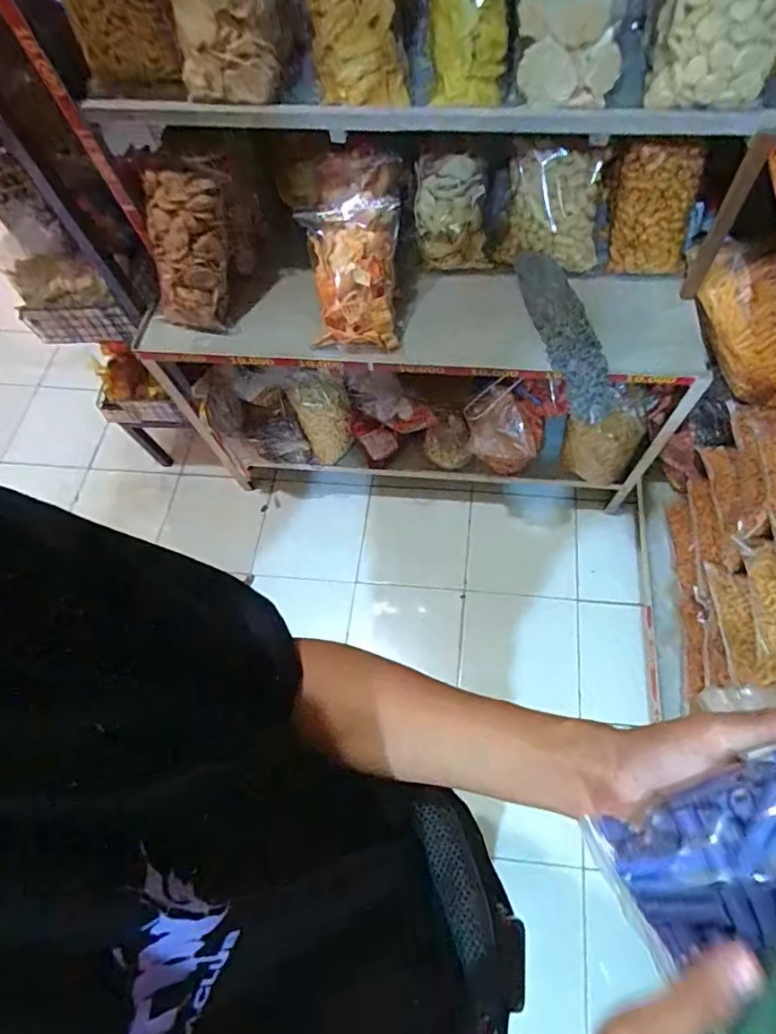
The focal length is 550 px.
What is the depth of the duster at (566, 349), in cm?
101.4
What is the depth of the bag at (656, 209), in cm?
102.3
